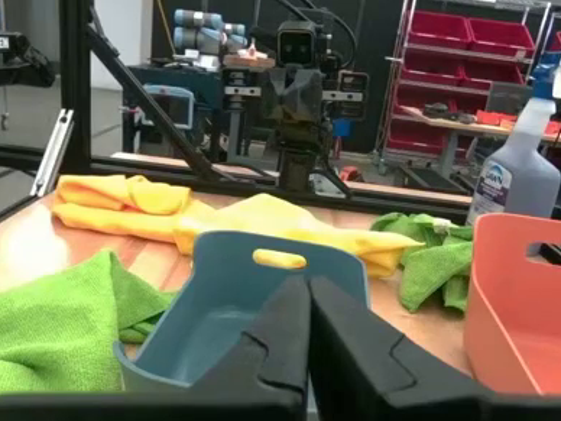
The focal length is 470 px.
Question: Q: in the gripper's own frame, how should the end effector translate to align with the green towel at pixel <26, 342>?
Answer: Approximately 6.6 inches to the left and 5.0 inches down.

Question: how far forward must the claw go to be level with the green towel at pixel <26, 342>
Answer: 6.2 inches ahead.

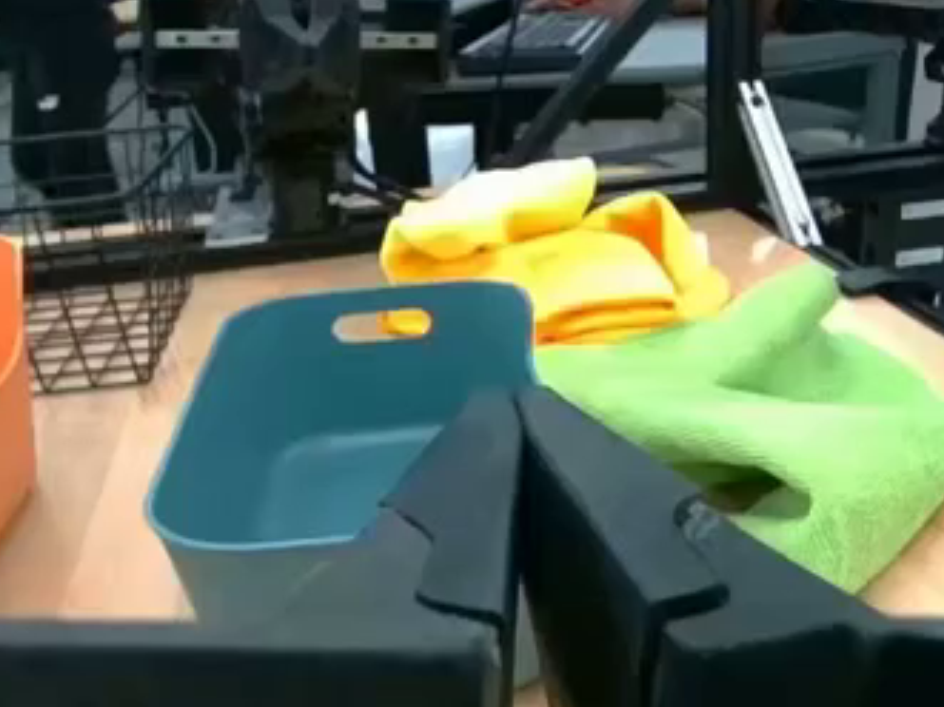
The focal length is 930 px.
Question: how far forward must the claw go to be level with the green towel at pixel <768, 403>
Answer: 10.4 inches ahead.

